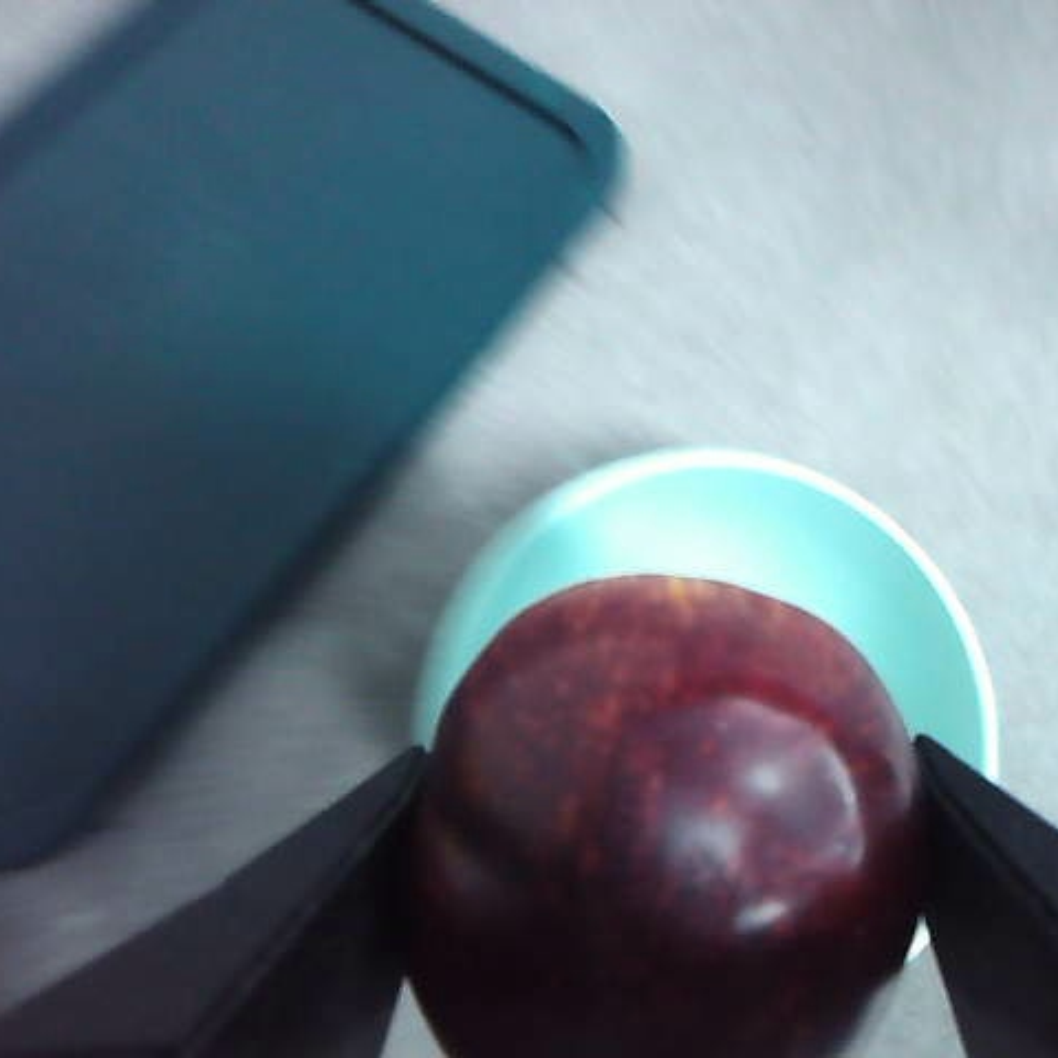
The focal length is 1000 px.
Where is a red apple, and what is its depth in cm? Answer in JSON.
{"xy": [668, 858], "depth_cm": 9.0}
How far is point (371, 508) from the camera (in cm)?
27.5
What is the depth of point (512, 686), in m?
0.10
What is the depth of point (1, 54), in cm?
31.2
